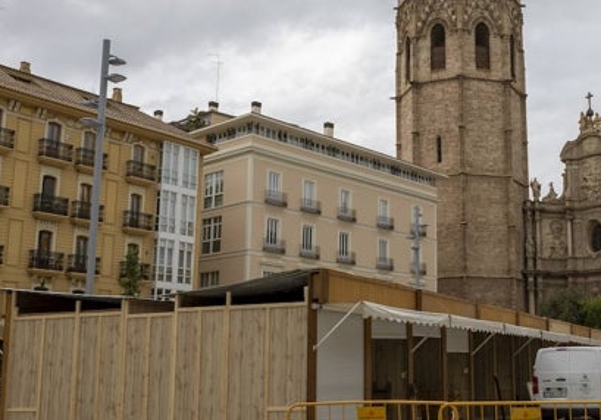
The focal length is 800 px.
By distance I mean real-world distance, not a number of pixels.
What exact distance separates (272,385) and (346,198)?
3910 cm

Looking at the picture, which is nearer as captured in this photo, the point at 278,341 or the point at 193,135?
the point at 278,341

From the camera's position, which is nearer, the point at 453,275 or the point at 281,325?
the point at 281,325

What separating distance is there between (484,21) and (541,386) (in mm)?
58949

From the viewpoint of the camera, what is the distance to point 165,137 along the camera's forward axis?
140 ft

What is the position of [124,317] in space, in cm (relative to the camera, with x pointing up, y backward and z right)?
(-183, -1393, -298)

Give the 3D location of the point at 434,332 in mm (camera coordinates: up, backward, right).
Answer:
(-2537, -16321, 2767)

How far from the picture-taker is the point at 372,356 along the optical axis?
14599 millimetres

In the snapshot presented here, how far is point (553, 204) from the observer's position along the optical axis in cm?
7414

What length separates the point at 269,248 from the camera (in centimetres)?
4554

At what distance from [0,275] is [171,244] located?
9.19 meters

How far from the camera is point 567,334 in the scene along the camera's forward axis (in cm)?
2374

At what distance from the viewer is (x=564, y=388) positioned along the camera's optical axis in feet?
57.8

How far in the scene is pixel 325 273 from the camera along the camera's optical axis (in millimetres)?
12156

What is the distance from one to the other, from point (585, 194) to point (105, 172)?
163ft

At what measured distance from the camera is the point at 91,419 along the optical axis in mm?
14062

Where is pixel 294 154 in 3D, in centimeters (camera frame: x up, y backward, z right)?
(332, -4803, -32)

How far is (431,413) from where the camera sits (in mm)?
17526

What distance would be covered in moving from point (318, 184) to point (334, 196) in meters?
1.60

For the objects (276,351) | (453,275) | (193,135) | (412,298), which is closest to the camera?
(276,351)

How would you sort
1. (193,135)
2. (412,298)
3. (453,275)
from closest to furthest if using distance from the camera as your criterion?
(412,298), (193,135), (453,275)

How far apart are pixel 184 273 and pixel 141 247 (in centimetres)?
303

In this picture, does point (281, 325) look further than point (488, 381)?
No
